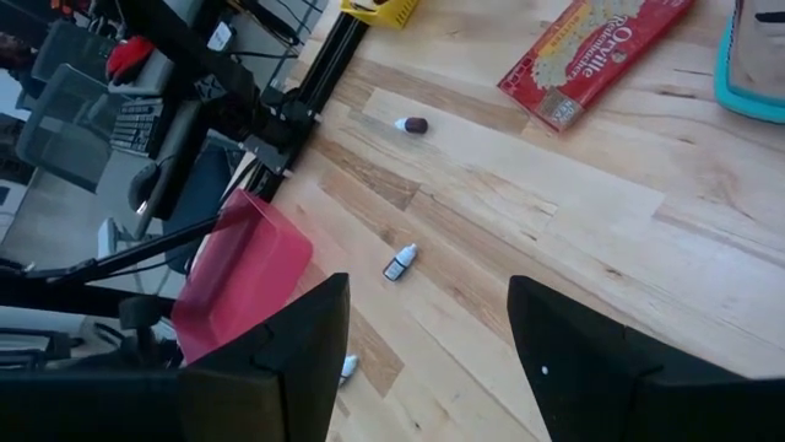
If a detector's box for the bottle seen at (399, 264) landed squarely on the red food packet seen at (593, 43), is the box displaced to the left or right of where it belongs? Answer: right
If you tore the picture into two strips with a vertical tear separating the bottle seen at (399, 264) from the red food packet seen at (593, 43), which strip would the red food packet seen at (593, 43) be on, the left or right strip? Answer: right
